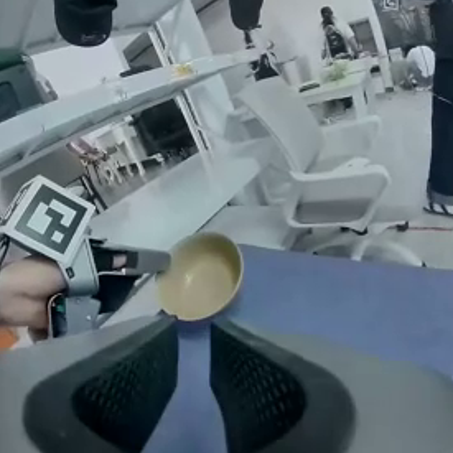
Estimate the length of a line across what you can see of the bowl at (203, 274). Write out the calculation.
True size ≈ 10.6 cm
Opposite edges: (172, 249), (228, 305)
Apparent size = √((228 - 172)² + (305 - 249)²) = 79 px
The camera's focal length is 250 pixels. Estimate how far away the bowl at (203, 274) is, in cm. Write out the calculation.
Distance from the camera = focal length · true size / apparent size = 250 · 10.6 / 79 = 33.5 cm
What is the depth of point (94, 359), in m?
0.067
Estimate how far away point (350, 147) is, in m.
1.110
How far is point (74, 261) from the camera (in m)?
0.215
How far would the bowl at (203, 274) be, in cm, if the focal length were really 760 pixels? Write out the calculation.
Distance from the camera = focal length · true size / apparent size = 760 · 10.6 / 79 = 102.0 cm
